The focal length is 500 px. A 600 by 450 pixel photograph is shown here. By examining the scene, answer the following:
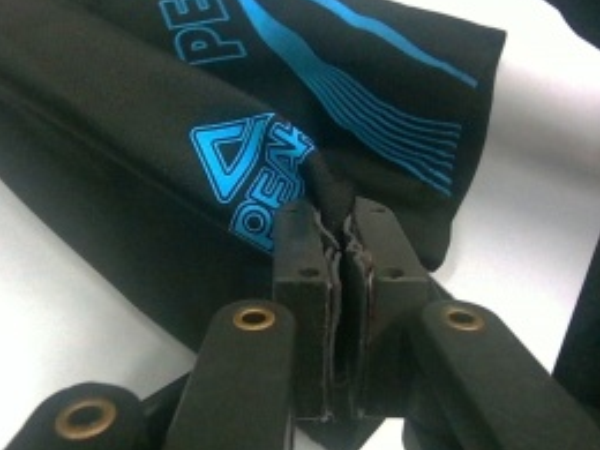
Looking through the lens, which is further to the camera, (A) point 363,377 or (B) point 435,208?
(B) point 435,208

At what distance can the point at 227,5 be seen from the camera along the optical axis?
324 millimetres

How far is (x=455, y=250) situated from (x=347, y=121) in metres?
0.089

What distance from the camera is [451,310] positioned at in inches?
2.99

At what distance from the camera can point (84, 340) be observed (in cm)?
19.9

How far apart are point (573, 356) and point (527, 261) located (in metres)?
0.062

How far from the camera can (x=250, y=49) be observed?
303mm

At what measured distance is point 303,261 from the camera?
8.5 cm

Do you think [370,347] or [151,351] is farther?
[151,351]

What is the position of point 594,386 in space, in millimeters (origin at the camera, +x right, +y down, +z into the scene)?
(148, 81, 255)

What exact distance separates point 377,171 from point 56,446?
211 millimetres

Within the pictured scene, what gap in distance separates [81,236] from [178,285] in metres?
0.053

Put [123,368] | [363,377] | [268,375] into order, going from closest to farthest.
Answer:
[268,375], [363,377], [123,368]

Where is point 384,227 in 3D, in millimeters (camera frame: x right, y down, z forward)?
(17, 0, 100)

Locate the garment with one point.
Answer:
[139,95]

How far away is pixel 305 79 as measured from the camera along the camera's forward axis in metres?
0.287

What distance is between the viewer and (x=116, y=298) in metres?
0.210

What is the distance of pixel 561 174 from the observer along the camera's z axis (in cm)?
29.0
